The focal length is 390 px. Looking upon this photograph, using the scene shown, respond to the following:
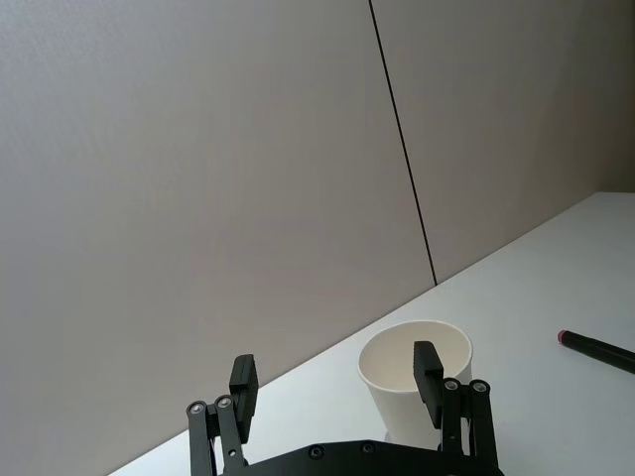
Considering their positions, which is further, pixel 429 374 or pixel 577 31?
pixel 577 31

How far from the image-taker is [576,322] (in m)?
0.47

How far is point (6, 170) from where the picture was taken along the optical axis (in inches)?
14.38

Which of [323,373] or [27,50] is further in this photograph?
[323,373]

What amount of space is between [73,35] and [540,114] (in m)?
0.69

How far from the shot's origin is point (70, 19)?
37.1 centimetres

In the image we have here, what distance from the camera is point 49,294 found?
396 mm

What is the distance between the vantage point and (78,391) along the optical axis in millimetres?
422

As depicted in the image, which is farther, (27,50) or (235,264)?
(235,264)

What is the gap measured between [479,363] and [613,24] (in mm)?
697

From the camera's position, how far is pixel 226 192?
464mm

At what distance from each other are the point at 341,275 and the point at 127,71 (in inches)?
14.07

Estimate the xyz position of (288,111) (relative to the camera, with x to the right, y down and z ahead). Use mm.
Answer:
(-39, -149, 482)

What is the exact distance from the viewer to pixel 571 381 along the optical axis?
15.31 inches

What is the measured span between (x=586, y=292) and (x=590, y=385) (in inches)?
7.10

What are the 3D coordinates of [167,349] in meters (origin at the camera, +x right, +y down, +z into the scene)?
(-0.180, 0.139, 0.460)

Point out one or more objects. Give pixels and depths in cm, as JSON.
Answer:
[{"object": "cup", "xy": [392, 361], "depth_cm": 34.1}]

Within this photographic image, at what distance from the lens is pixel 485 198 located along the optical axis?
658 mm
